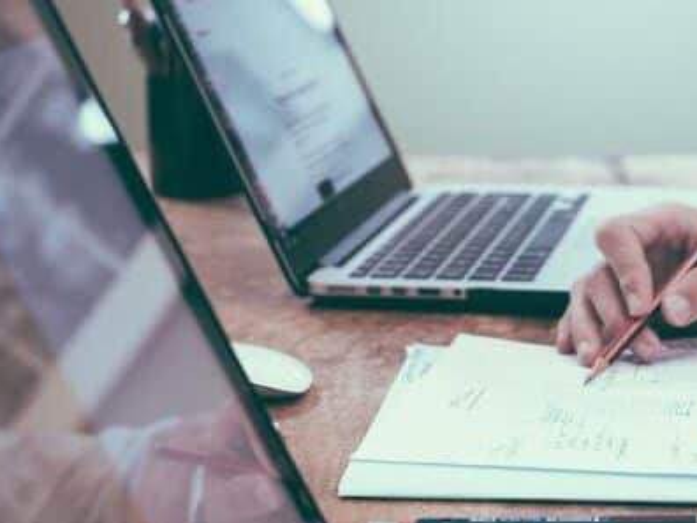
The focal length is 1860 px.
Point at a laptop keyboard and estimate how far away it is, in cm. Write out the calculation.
Location: (476, 238)
Edges: (351, 273), (583, 206)
Span in the image = √((583 − 351)² + (273 − 206)²) = 241 px
Physical span ≈ 12.7 cm
Depth = focal length × physical span / span in the image = 1860 × 12.7 / 241 = 98.0 cm
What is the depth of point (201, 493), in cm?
60.4
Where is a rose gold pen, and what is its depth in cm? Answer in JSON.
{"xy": [687, 266], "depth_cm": 84.2}
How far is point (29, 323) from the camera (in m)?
0.55
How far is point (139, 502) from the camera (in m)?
0.57
